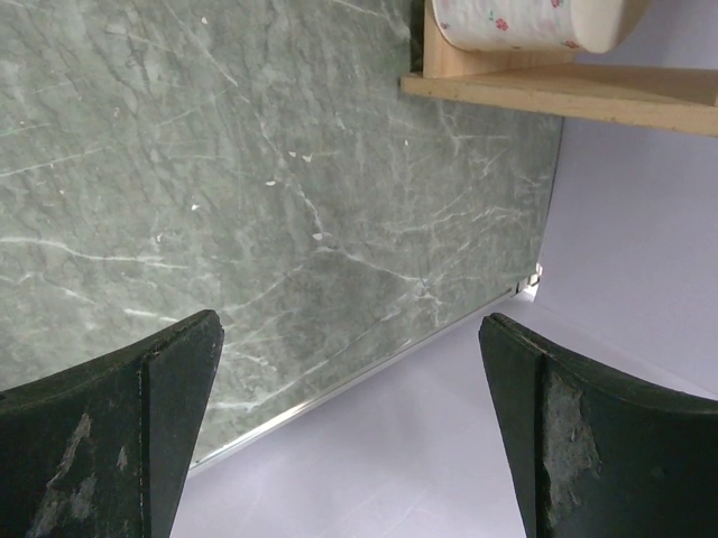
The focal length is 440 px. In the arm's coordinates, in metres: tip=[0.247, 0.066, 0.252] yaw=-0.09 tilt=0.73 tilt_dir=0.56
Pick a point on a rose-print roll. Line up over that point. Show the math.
Rose-print roll: pixel (475, 25)
Going straight down, the gripper lands at: (171, 166)
Offset right in the image ≈ 0.198 m
Offset up in the image ≈ 0.097 m
Image right, in the arm's axes = (cos(yaw), sin(yaw)) = (cos(-0.09), sin(-0.09)) = (0.996, -0.090)
Image up, in the arm's axes = (-sin(yaw), cos(yaw)) = (0.090, 0.996)
Move = offset right × image right + offset up × image up = 0.198 × (0.996, -0.090) + 0.097 × (0.090, 0.996) = (0.206, 0.079) m
Goal = tip + move = (0.247, 0.066) + (0.206, 0.079) = (0.453, 0.145) m
Distance to move = √(0.206² + 0.079²) = 0.221 m
Lined up before moving (within 0.02 m)? 0.221 ≥ 0.02, so no
